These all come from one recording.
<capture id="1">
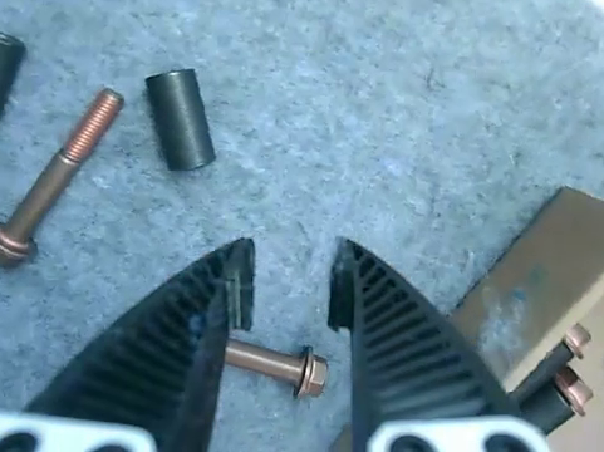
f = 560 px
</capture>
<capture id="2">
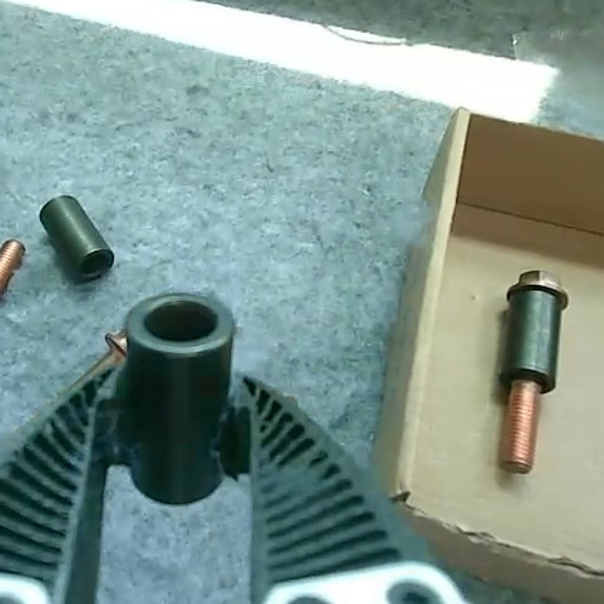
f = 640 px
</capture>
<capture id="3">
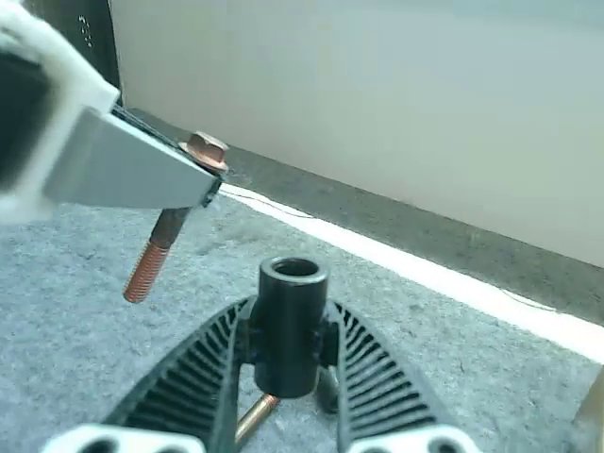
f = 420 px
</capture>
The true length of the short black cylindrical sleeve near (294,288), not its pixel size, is 3.8 cm.
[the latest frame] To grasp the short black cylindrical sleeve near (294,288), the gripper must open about 1.9 cm.
